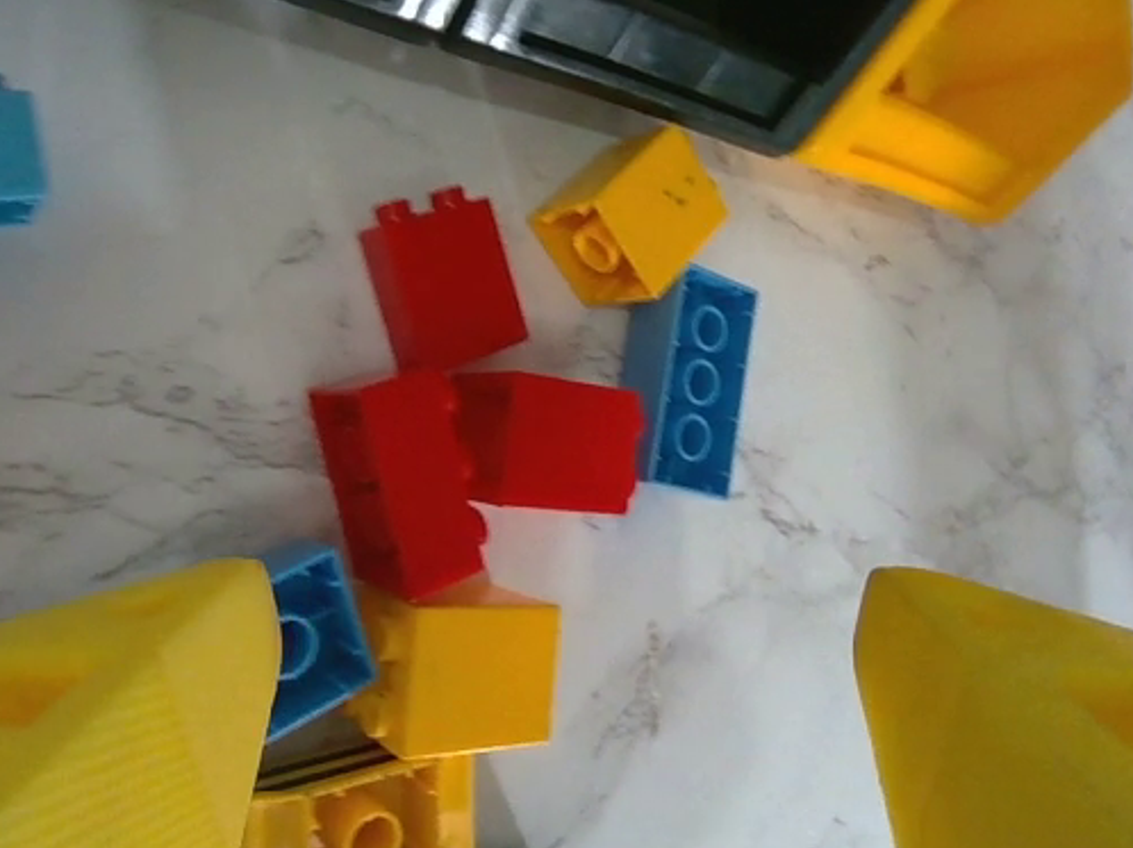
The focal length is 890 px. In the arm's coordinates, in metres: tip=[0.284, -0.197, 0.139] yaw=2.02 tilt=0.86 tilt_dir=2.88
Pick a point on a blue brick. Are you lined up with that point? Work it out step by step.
Blue brick: at (695, 378)
Where the gripper would land, going straight down: (220, 505)
Gap right in the image ≈ 0.129 m
Gap up in the image ≈ 0.033 m
Image right, in the arm's axes = (cos(yaw), sin(yaw)) = (cos(2.02), sin(2.02)) = (-0.434, 0.901)
Image up, in the arm's axes = (-sin(yaw), cos(yaw)) = (-0.901, -0.434)
Move = gap right × image right + gap up × image up = 0.129 × (-0.434, 0.901) + 0.033 × (-0.901, -0.434) = (-0.086, 0.102) m
New position = tip + move = (0.284, -0.197) + (-0.086, 0.102) = (0.198, -0.095) m
Length of the move = √((-0.086)² + 0.102²) = 0.133 m
Lined up (within 0.02 m)? 0.133 ≥ 0.02, so no
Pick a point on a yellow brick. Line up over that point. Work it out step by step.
Yellow brick: at (460, 667)
Where the gripper would land, going straight down: (220, 505)
Gap right in the image ≈ 0.043 m
Gap up in the image ≈ -0.034 m
Image right, in the arm's axes = (cos(yaw), sin(yaw)) = (cos(2.02), sin(2.02)) = (-0.434, 0.901)
Image up, in the arm's axes = (-sin(yaw), cos(yaw)) = (-0.901, -0.434)
Move = gap right × image right + gap up × image up = 0.043 × (-0.434, 0.901) + (-0.034) × (-0.901, -0.434) = (0.012, 0.053) m
New position = tip + move = (0.284, -0.197) + (0.012, 0.053) = (0.296, -0.144) m
Length of the move = √(0.012² + 0.053²) = 0.054 m
Lined up before the move (within 0.02 m)? 0.054 ≥ 0.02, so no
